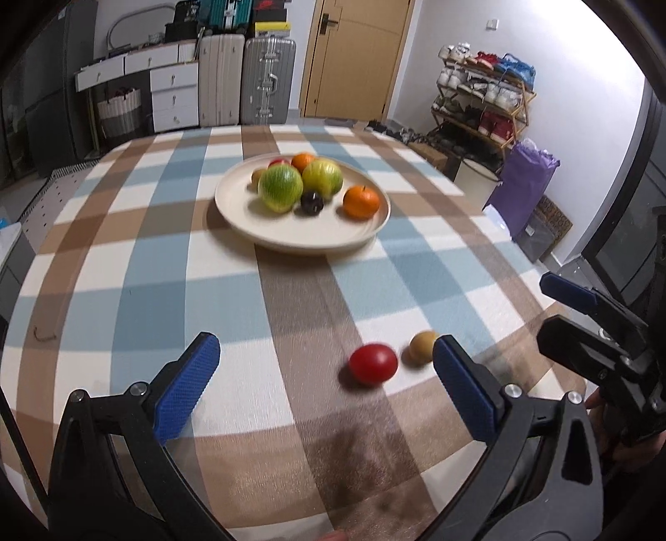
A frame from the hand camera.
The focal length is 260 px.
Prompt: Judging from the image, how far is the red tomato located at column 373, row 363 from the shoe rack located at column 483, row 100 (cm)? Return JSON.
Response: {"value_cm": 162.0}

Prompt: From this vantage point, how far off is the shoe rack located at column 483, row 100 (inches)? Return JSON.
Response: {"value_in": 42.0}

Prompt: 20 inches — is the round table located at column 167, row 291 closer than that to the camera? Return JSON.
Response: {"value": true}

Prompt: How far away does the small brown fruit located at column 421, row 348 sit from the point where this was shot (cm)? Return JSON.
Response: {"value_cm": 16.7}

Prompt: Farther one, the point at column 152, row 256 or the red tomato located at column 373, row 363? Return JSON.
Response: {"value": "point at column 152, row 256"}

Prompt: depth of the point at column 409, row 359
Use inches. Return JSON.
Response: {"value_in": 7.1}

